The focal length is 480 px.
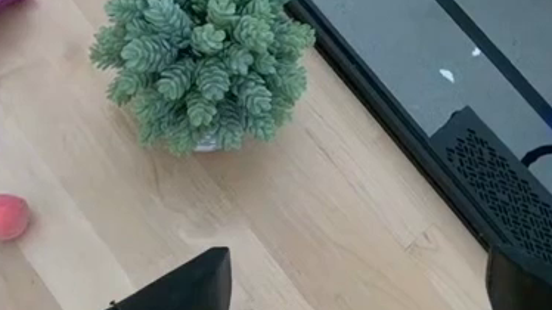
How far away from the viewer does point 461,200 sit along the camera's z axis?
1.410 ft

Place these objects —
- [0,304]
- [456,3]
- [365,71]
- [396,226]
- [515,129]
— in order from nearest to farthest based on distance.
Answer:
[0,304] → [396,226] → [365,71] → [515,129] → [456,3]

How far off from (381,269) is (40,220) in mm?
273

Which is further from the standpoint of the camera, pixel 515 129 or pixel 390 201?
pixel 515 129

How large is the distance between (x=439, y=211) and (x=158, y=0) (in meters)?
0.298

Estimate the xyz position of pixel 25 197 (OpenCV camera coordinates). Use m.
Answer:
(-0.189, 0.033, 0.378)

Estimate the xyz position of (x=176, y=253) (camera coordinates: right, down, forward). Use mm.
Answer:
(-77, 77, 381)

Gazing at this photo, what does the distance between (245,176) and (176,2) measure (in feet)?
0.508

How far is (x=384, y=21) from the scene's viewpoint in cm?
162.4

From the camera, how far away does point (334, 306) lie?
38.4 centimetres

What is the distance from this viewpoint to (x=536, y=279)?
0.082 m

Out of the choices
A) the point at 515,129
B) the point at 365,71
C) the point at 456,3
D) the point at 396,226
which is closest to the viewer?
the point at 396,226

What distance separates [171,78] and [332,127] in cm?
18.6

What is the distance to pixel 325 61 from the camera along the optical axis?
1.577 feet

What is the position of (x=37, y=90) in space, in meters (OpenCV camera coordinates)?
(-0.195, -0.052, 0.415)

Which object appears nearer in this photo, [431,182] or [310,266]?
[310,266]

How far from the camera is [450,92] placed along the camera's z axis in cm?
156.2

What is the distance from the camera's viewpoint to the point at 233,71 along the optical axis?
1.026 ft

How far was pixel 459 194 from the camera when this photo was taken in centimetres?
43.1

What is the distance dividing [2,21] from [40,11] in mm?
32

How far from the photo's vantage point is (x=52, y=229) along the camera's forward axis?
14.63 inches

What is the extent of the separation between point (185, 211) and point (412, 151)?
214 millimetres

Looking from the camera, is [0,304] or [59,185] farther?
[59,185]
